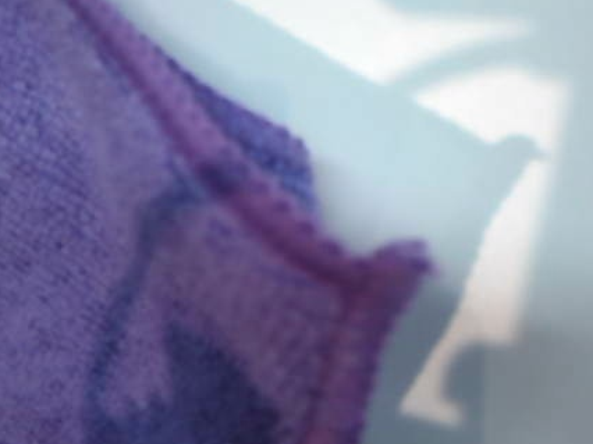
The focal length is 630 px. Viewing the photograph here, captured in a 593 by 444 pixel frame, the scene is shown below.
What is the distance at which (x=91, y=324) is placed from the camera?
0.113m

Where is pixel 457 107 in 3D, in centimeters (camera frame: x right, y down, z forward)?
(2.2, -1.5, 8.6)

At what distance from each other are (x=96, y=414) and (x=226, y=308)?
0.036 metres

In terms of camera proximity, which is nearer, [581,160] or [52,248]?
[581,160]

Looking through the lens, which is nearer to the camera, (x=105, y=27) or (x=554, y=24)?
(x=554, y=24)

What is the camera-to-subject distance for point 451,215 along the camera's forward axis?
0.090 meters

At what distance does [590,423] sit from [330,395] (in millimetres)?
36

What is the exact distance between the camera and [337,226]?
0.319 ft

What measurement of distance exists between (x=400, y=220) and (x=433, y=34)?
0.026 metres

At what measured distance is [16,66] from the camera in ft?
0.358

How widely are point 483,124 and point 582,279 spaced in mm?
24

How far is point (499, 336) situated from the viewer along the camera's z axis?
0.092 m

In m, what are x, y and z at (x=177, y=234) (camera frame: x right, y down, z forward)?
(-0.019, 0.002, 0.100)

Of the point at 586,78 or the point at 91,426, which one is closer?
the point at 586,78

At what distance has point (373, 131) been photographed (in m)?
0.091

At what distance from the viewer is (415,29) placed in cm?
8.6

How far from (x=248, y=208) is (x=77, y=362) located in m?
0.047

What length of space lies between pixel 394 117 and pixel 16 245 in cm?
7.2

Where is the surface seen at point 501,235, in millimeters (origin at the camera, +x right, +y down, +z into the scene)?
(28, 2, 88)

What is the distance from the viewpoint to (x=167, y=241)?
0.101 m

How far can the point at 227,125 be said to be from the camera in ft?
0.322
